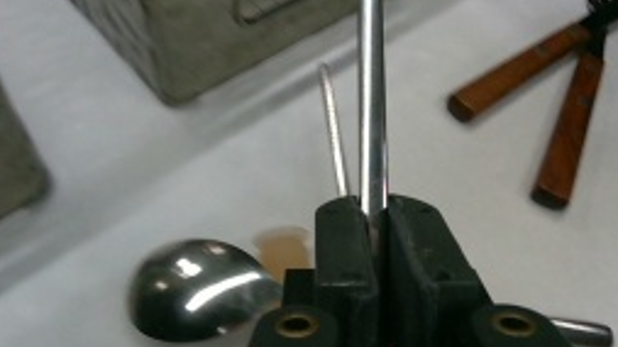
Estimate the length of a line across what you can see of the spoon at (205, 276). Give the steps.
Physical size ≈ 3.3 cm
Edge pixels: (205, 240), (205, 338)
Apparent size = 338 - 240 = 98 px
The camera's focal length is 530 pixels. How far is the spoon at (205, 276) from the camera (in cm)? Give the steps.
Distance from the camera = focal length × physical size / apparent size = 530 × 3.3 / 98 = 17.8 cm
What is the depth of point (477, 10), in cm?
29.2
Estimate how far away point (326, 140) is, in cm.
23.5
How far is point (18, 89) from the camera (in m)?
0.225
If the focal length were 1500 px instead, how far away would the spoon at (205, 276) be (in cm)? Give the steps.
Distance from the camera = focal length × physical size / apparent size = 1500 × 3.3 / 98 = 50.5 cm
